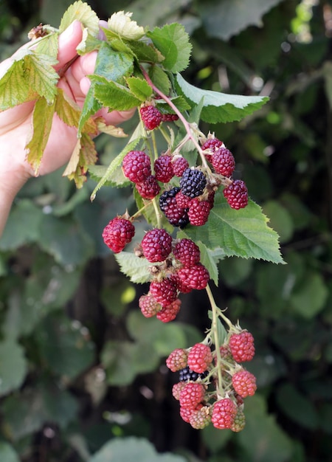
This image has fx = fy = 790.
Q: How long is it, the ripe black blackberry at (173, 209)? Give it in centimeters.
A: 2.6 centimetres
Q: How broad is the small berry cluster at (214, 381)? Give it in centimeters.
A: 5.9 centimetres
Q: What's your best estimate of how long the thorny stem at (216, 338) is? Give it in centimeters.
A: 7.2 centimetres
Q: Does the width of the unripe red blackberry at (118, 234) exceed 4 centimetres?
A: no
Q: i need the depth for the yellowing leaf at (40, 132)
Give it in centimeters.
A: 58.6 centimetres
Q: What is the longest measurement of the yellowing leaf at (40, 132)? Give it in centimeters.
A: 5.5 centimetres
Q: Need depth of the green leaf at (238, 232) from the camera. Give it in centimeters.
A: 51.0 centimetres
